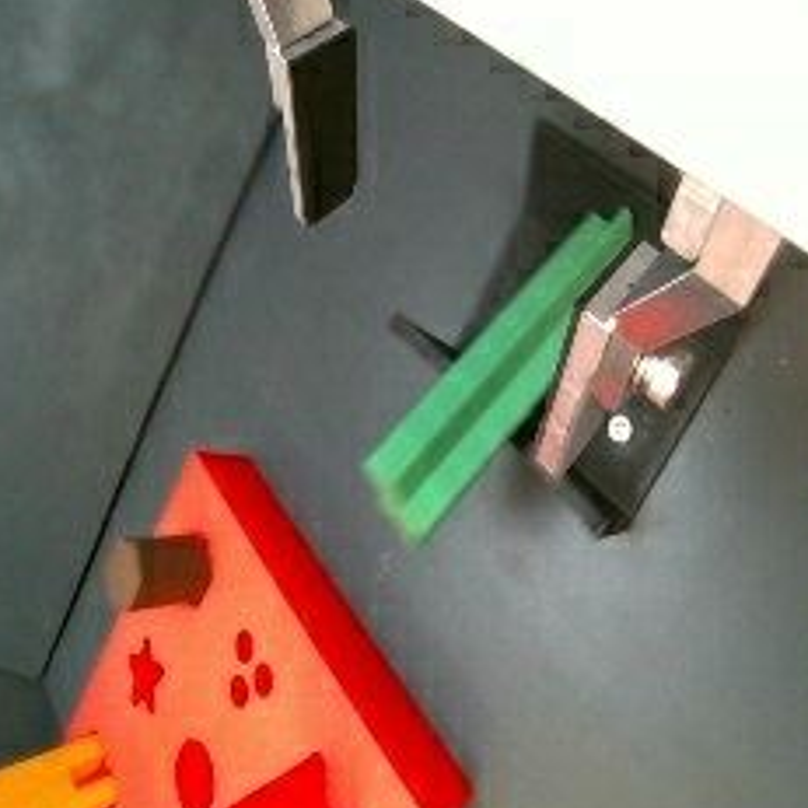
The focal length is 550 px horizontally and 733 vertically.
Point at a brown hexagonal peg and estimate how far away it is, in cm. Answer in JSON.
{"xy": [141, 571], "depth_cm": 30.6}
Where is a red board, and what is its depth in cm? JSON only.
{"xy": [260, 715], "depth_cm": 31.6}
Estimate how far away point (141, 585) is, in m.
0.305
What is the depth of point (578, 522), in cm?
28.5
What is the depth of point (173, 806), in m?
0.345
